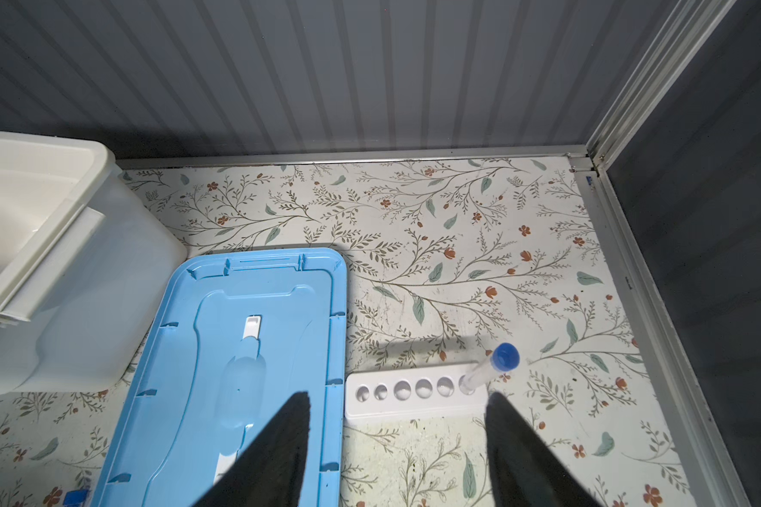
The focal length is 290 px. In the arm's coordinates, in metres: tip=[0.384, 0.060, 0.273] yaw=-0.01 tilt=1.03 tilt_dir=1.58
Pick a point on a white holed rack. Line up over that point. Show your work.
White holed rack: at (415, 407)
Where the gripper would land: (404, 428)
Error right in the picture ≈ 0.012 m
Error up in the picture ≈ 0.015 m
Picture right, in the arm's axes = (cos(yaw), sin(yaw)) = (cos(-0.01), sin(-0.01)) = (1.000, -0.010)
Picture up, in the arm's axes = (-sin(yaw), cos(yaw)) = (0.010, 1.000)
Move = error right × picture right + error up × picture up = 0.012 × (1.000, -0.010) + 0.015 × (0.010, 1.000) = (0.012, 0.015) m
Target = tip + move = (0.384, 0.060) + (0.012, 0.015) = (0.396, 0.075) m
Distance to move = √(0.012² + 0.015²) = 0.019 m
Lined up before moving (within 0.02 m)? 0.019 < 0.02, so yes
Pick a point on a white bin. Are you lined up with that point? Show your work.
White bin: at (89, 303)
Where the gripper would land: (404, 428)
Error right in the picture ≈ -0.323 m
Error up in the picture ≈ 0.105 m
Picture right, in the arm's axes = (cos(yaw), sin(yaw)) = (cos(-0.01), sin(-0.01)) = (1.000, -0.010)
Picture up, in the arm's axes = (-sin(yaw), cos(yaw)) = (0.010, 1.000)
Move = error right × picture right + error up × picture up = -0.323 × (1.000, -0.010) + 0.105 × (0.010, 1.000) = (-0.322, 0.108) m
Target = tip + move = (0.384, 0.060) + (-0.322, 0.108) = (0.062, 0.168) m
Distance to move = √((-0.322)² + 0.108²) = 0.340 m
Lined up (within 0.02 m)? 0.340 ≥ 0.02, so no
